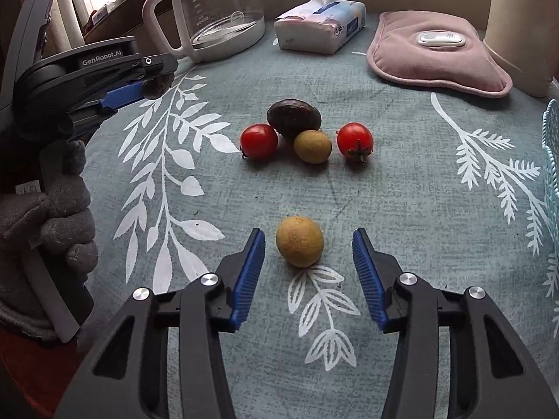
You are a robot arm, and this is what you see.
[request] If fog creeps into the image from the top edge, which of the tan round fruit at (299, 240) or the dark fruit at (290, 116) is swallowed first?
A: the dark fruit B: the tan round fruit
[reply] A
[request] After a quarter turn clockwise of the image, which of the dark fruit at (290, 116) or the tan round fruit at (299, 240) lies closer to the right edge?
A: the dark fruit B: the tan round fruit
[reply] A
